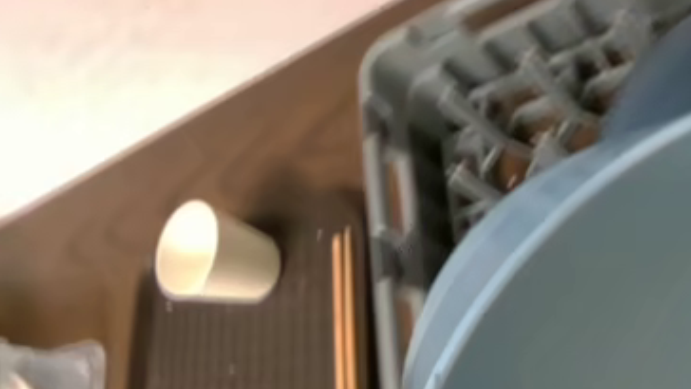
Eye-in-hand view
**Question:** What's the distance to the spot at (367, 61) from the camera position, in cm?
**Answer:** Close to 41.7 centimetres.

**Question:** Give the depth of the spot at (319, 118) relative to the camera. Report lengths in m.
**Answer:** Roughly 0.577 metres.

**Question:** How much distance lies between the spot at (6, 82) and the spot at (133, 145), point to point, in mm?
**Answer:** 157 millimetres or so.

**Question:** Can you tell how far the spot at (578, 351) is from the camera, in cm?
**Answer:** Its depth is about 12.2 centimetres.

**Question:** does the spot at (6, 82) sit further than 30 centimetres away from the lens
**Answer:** yes

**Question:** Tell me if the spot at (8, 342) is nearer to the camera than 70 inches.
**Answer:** yes

